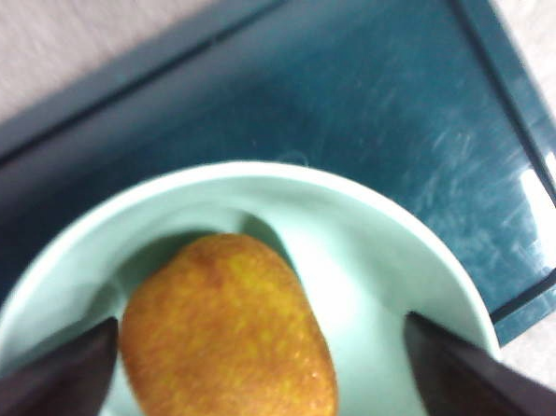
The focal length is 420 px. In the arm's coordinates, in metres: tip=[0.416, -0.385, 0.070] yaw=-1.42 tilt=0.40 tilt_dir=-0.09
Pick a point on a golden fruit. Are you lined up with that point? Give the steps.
Golden fruit: pixel (230, 340)
Spot straight below the gripper: (267, 326)
Gap right in the picture ≈ -0.011 m
Gap up in the picture ≈ -0.001 m
Picture right, in the arm's axes = (cos(yaw), sin(yaw)) = (cos(-1.42), sin(-1.42)) = (0.150, -0.989)
Picture up, in the arm's axes = (-sin(yaw), cos(yaw)) = (0.989, 0.150)
Move = gap right · picture right + gap up · picture up = -0.011 · (0.150, -0.989) + (-0.001) · (0.989, 0.150) = (-0.003, 0.011) m
New position = tip + move = (0.416, -0.385) + (-0.003, 0.011) = (0.413, -0.374) m
Length of the move = √((-0.003)² + 0.011²) = 0.011 m
Lined up (within 0.02 m)? 0.011 < 0.02, so yes
